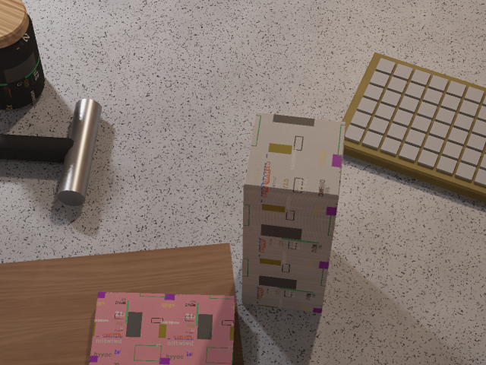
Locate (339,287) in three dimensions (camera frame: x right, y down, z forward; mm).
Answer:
(88, 96, 964)

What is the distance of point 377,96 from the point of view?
1069 mm

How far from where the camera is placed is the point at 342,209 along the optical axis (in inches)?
39.85

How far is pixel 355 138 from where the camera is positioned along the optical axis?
103.9 centimetres

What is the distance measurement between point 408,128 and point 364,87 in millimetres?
66

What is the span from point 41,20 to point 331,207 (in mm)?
486

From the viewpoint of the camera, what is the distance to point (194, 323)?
0.922m

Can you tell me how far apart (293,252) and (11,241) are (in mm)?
285

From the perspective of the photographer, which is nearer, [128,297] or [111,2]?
[128,297]

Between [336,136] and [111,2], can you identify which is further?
[111,2]

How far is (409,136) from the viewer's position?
1.041 metres

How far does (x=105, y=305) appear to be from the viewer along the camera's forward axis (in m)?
0.931

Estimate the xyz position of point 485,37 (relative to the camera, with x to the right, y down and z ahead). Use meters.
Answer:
(0.261, -0.156, 1.138)

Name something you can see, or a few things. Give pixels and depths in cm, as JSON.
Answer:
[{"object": "box", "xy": [290, 210], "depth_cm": 81.7}]

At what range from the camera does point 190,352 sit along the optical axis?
0.906m

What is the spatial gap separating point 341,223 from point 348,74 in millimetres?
185

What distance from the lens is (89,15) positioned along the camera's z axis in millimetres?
1152

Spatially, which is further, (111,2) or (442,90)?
(111,2)
